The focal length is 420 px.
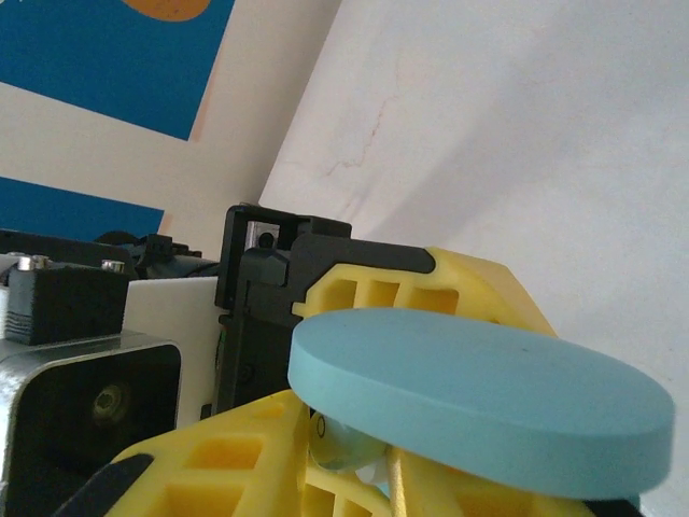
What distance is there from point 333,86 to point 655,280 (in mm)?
474

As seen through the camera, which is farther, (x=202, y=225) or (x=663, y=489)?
(x=202, y=225)

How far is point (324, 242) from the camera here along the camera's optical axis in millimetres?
112

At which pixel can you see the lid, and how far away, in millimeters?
(484, 399), 56 millimeters

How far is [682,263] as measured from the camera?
0.931 ft

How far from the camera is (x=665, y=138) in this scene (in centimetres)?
30.0

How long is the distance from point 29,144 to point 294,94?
393mm

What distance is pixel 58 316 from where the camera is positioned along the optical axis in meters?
0.09

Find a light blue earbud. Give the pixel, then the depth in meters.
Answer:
[361, 447], 0.085 meters

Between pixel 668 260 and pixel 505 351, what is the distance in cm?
29.4

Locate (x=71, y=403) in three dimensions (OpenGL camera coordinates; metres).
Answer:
(-0.052, -0.028, -0.080)

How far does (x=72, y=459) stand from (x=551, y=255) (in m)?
0.35

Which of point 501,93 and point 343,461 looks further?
point 501,93

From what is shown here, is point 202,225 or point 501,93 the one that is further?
point 202,225

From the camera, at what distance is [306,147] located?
2.100ft

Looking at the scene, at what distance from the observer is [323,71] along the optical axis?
63.5cm

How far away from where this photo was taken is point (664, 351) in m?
0.28

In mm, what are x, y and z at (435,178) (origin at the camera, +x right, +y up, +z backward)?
(99, 85, -450)

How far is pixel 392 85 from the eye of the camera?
51.8 cm
